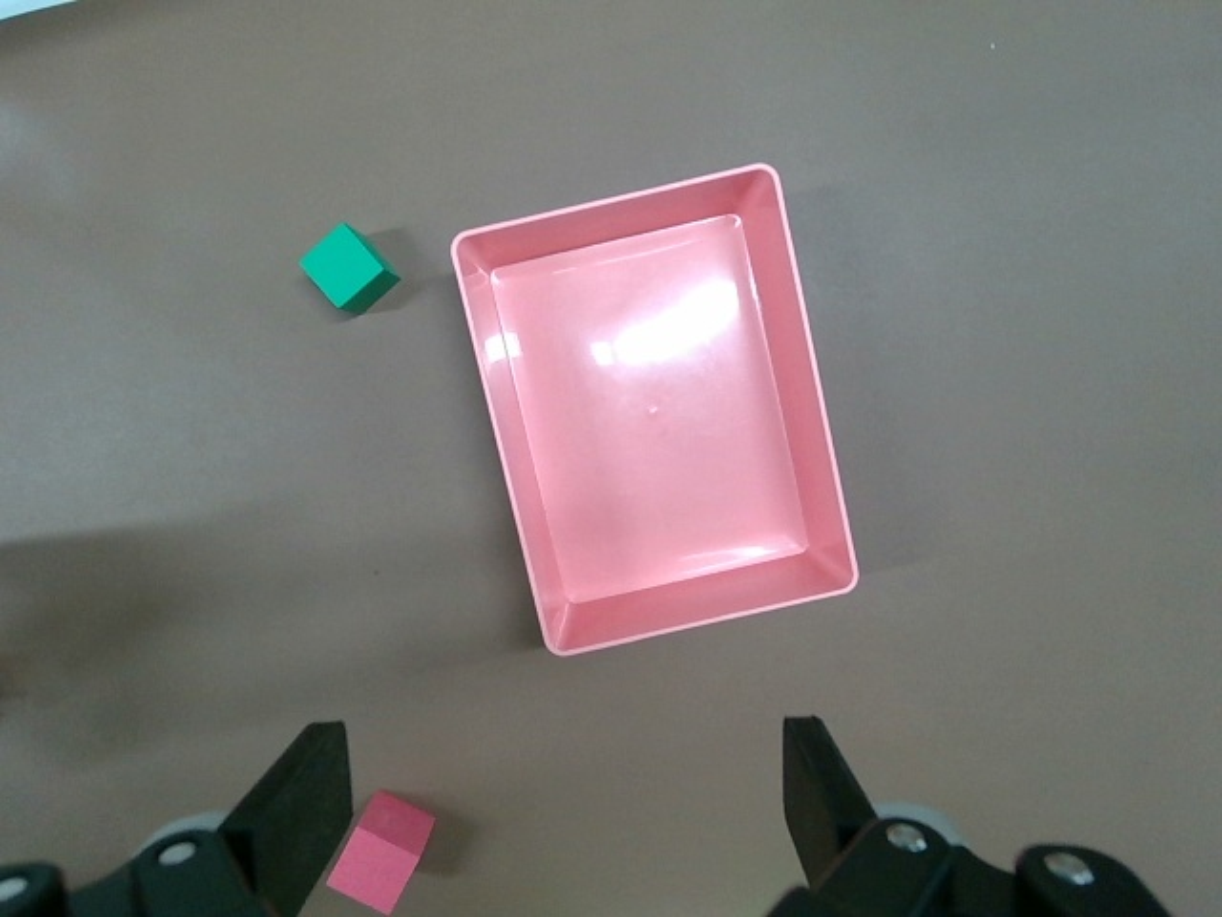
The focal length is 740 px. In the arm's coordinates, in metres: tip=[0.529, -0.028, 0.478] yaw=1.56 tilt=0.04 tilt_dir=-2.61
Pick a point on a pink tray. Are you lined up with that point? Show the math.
Pink tray: pixel (501, 440)
Going straight down, the gripper lands at: (610, 486)
Offset right in the picture ≈ -0.077 m
Offset up in the picture ≈ 0.045 m
Picture right, in the arm's axes = (cos(yaw), sin(yaw)) = (cos(1.56), sin(1.56)) = (0.011, 1.000)
Picture up, in the arm's axes = (-sin(yaw), cos(yaw)) = (-1.000, 0.011)
Move = offset right × picture right + offset up × picture up = -0.077 × (0.011, 1.000) + 0.045 × (-1.000, 0.011) = (-0.046, -0.077) m
New position = tip + move = (0.529, -0.028) + (-0.046, -0.077) = (0.483, -0.105) m
Distance to move = √((-0.046)² + (-0.077)²) = 0.090 m
Lined up (within 0.02 m)? 0.090 ≥ 0.02, so no
